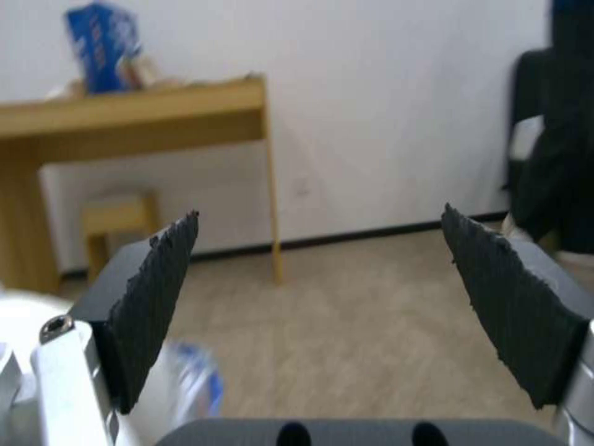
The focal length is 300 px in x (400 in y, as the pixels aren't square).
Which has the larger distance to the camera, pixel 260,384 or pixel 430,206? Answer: pixel 430,206
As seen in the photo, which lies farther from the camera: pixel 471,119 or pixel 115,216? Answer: pixel 471,119
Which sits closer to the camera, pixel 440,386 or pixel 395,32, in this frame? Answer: pixel 440,386
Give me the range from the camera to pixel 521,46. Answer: 2.02 meters
